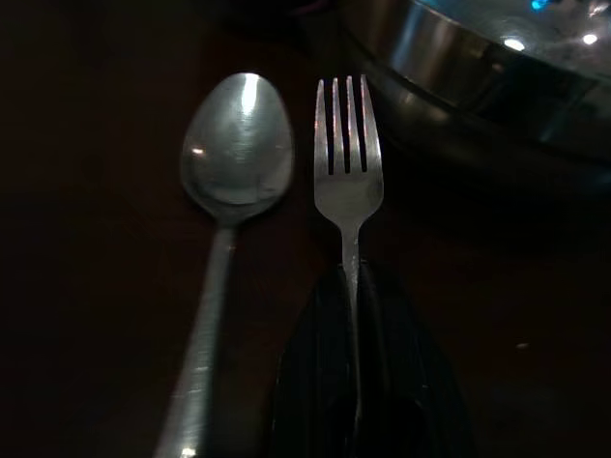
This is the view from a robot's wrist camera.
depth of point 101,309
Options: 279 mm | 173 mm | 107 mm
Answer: 107 mm
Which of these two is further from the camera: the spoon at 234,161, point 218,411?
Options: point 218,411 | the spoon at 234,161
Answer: the spoon at 234,161
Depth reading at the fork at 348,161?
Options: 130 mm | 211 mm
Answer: 130 mm
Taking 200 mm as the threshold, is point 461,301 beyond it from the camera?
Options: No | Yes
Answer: No
